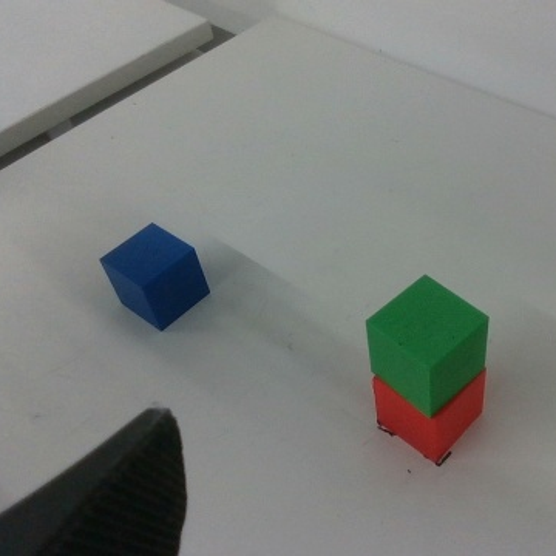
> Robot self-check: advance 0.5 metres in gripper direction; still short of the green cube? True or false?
False.
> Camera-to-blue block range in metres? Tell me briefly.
About 0.514 metres from the camera.
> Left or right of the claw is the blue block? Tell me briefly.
My answer: left.
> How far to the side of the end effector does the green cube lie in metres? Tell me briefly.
0.031 metres to the right or so.
